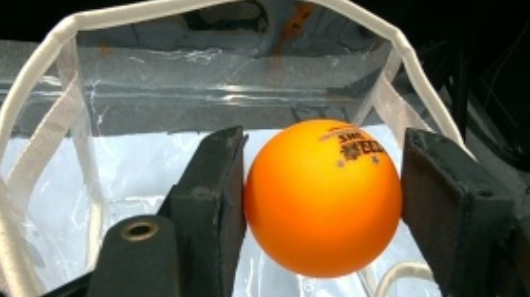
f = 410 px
How wide should I open the fingers to get around the round orange plastic ball (inches)?

1.3

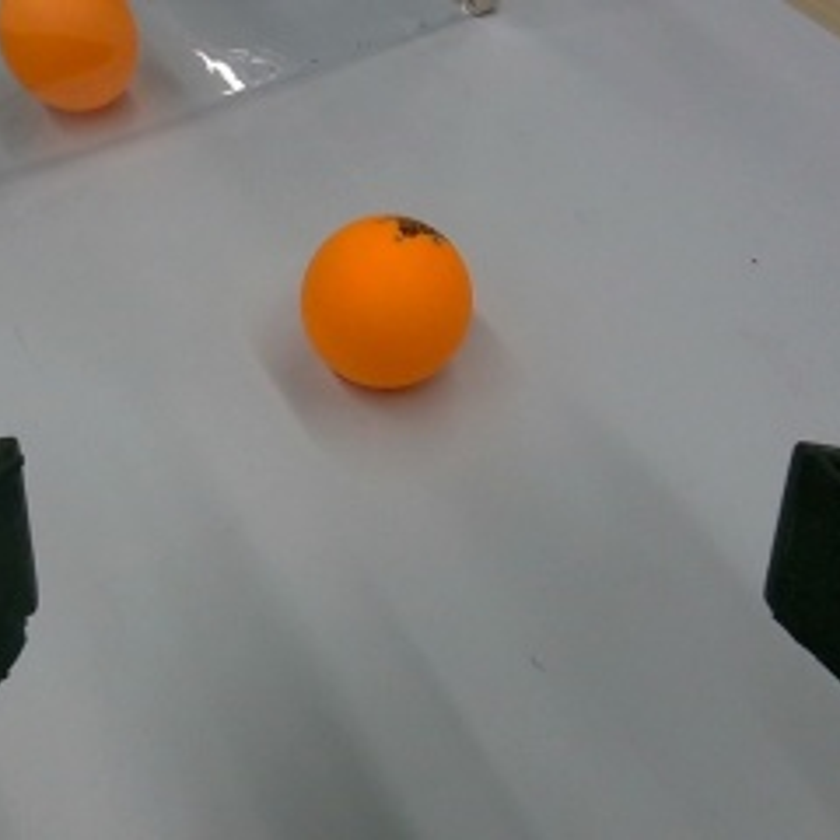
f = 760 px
How wide should I open the fingers to get around the loose ball (inches)?

1.5

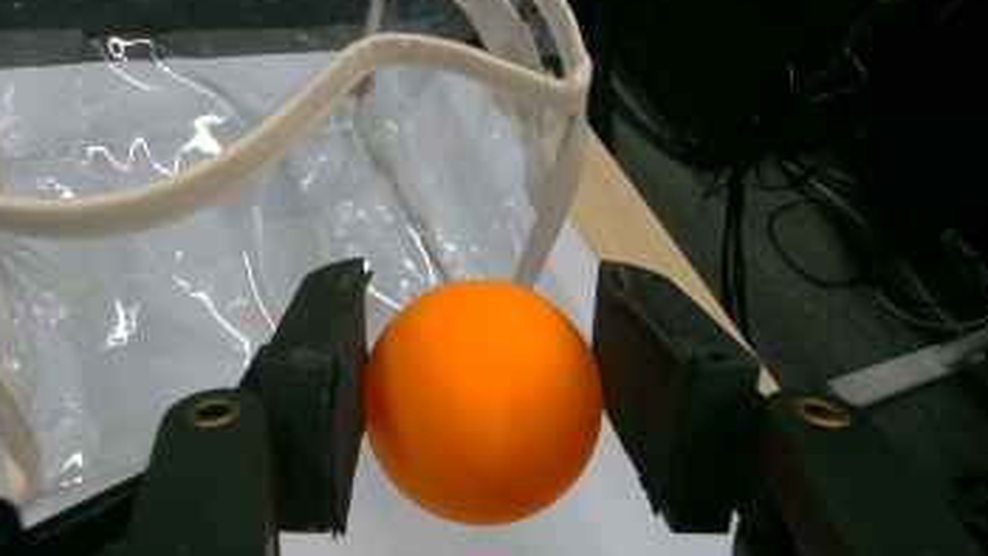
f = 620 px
How wide should I open the fingers to get around the orange round ball (inches)?

1.4

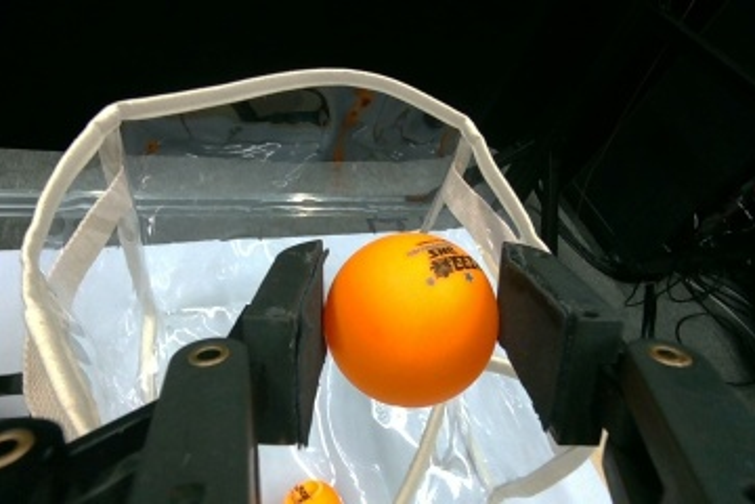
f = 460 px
How wide should I open the fingers to get around the orange ball (inches)?

1.3

